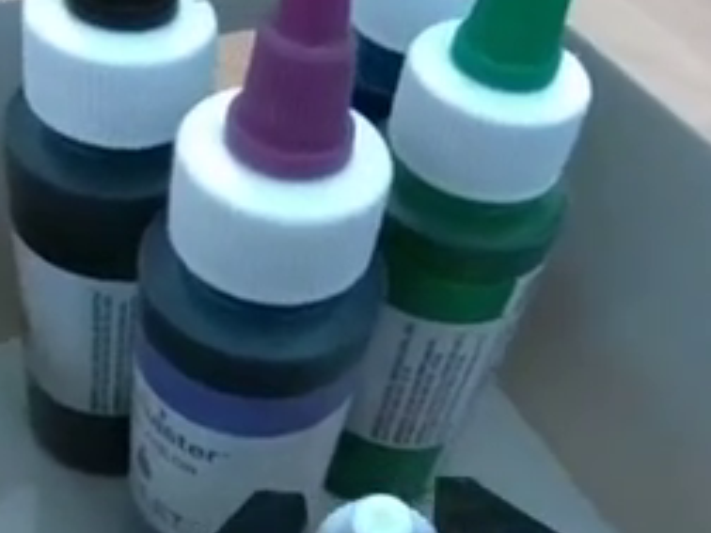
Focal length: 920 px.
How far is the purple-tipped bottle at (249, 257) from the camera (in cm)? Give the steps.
True size: about 3.2 cm
Endpoints: (143, 250), (376, 267)
Size in the image = sqrt((376 - 143)^2 + (267 - 250)^2) = 234 px
Depth = focal length * true size / size in the image = 920 * 3.2 / 234 = 12.6 cm
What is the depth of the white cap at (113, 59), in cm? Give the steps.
True size: about 2.8 cm
Endpoints: (23, 59), (215, 59)
Size in the image = 215 - 23 = 192 px
Depth = focal length * true size / size in the image = 920 * 2.8 / 192 = 13.4 cm
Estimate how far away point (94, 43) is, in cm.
12.9
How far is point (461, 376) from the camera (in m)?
0.161
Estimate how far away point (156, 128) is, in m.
0.137
